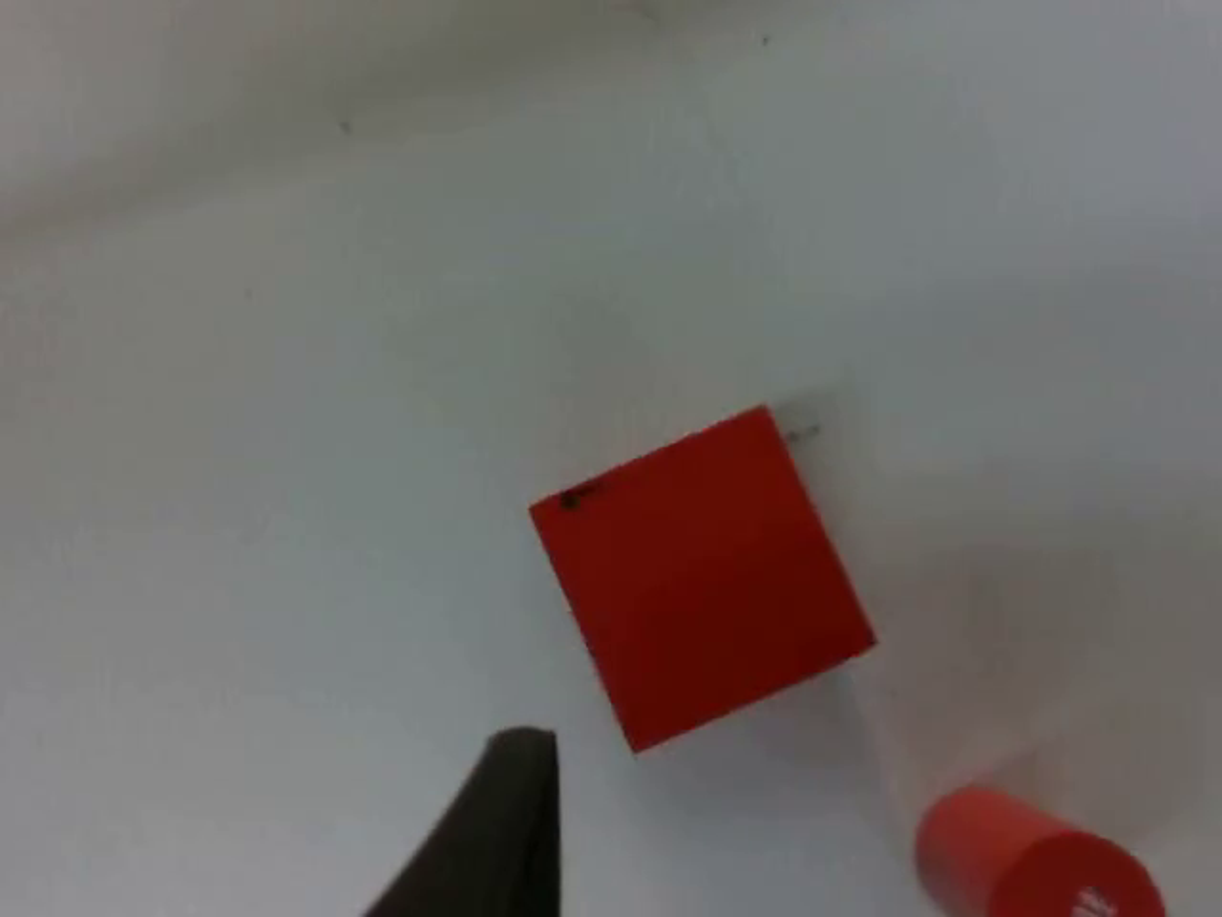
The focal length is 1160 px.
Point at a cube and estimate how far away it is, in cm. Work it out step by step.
Position in the image: (701, 579)
Opposite edges: (653, 452), (759, 697)
Span in the image = √((759 − 653)² + (697 − 452)²) = 267 px
Actual span ≈ 4.9 cm
Distance from the camera = focal length × actual span ÷ span in the image = 1160 × 4.9 ÷ 267 = 21.3 cm
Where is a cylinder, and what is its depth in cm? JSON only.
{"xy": [1032, 862], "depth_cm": 19.6}
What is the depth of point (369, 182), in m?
0.277
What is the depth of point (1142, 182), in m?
0.277
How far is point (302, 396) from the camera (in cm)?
26.9
